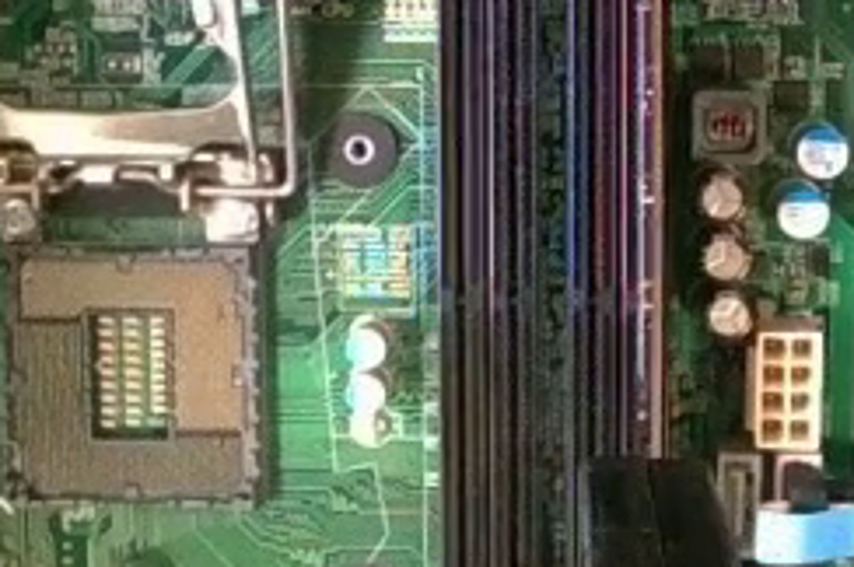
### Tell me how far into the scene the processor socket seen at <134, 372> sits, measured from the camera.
From the lens, the processor socket seen at <134, 372> is about 0.225 metres away.

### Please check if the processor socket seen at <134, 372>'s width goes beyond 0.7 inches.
yes

